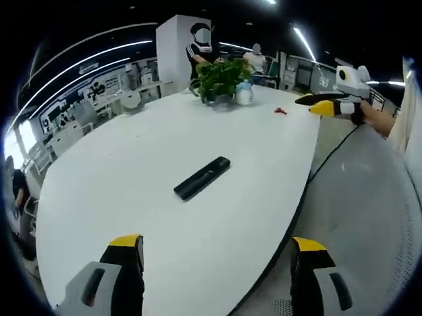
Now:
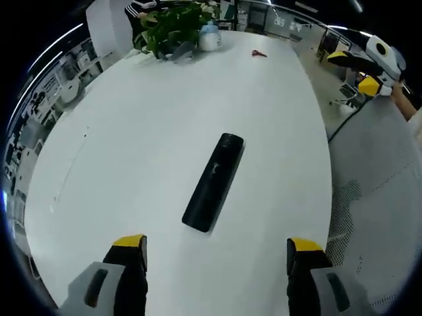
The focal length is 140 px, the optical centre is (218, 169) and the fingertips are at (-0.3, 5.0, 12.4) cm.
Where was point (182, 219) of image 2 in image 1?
[174, 188]
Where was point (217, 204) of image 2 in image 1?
[198, 188]
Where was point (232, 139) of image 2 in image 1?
[224, 160]
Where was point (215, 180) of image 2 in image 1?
[206, 178]
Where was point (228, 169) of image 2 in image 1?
[214, 174]
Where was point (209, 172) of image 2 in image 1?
[204, 173]
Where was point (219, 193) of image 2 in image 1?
[202, 183]
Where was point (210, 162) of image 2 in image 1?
[205, 168]
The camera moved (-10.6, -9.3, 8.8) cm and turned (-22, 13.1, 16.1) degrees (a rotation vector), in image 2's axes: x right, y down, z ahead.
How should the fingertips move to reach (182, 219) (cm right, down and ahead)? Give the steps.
Same point in image 1: (174, 188)
Lens distortion: small
With the camera's turn undone = (174, 188) rotated by (22, -13.1, -16.1) degrees = (135, 151)
Disparity in y = 151 - 219 = -68 px
Pixels from centre = 151 - 169 = -18 px
Depth = (focal length * move down - pixels from centre * move ahead) / disparity = (140 * (-9.3) - (-18) * 8.8) / (-68) = (-1302 - (-158.4)) / (-68) = -1143.6 / (-68) = 16.8 cm
Right of the camera: about -4.7 cm
Down from the camera: about 6.5 cm
Offset = (right, down, depth) - fingertips = (-4.7, 6.5, 16.8) - (-0.3, 5.0, 12.4) = (-4.4, 1.5, 4.4) cm
Would closing now pinch that exact spot? no
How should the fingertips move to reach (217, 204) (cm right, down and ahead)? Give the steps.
Same point in image 1: (198, 188)
Lens distortion: small
With the camera's turn undone = (198, 188) rotated by (22, -13.1, -16.1) degrees = (162, 144)
Disparity in y = 144 - 204 = -60 px
Pixels from centre = 144 - 169 = -25 px
Depth = (focal length * move down - pixels from centre * move ahead) / disparity = (140 * (-9.3) - (-25) * 8.8) / (-60) = (-1302 - (-220)) / (-60) = -1082 / (-60) = 18.0 cm
Right of the camera = (x - centre x) * depth / focal length = (217 - 218) * 18.0 / 140 = -0.1 cm
Down from the camera = (y - centre y) * depth / focal length = (204 - 169) * 18.0 / 140 = 4.5 cm
Offset = (right, down, depth) - fingertips = (-0.1, 4.5, 18.0) - (-0.3, 5.0, 12.4) = (0.2, -0.5, 5.6) cm
Would closing now pinch that exact spot? no
